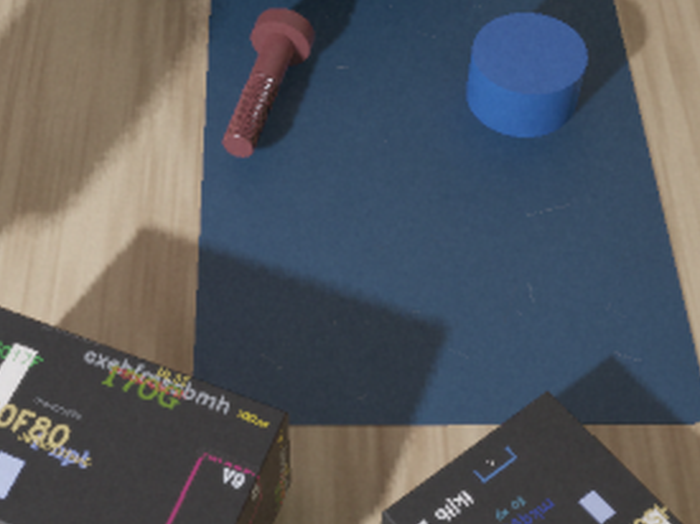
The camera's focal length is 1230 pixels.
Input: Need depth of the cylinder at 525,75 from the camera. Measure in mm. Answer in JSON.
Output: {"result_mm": 579}
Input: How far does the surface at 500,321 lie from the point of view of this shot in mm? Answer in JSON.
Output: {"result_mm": 540}
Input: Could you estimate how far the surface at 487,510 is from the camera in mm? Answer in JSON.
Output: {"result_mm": 464}
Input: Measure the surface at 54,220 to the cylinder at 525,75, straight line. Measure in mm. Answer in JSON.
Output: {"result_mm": 229}
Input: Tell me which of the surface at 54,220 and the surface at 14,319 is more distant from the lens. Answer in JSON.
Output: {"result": "surface at 54,220"}
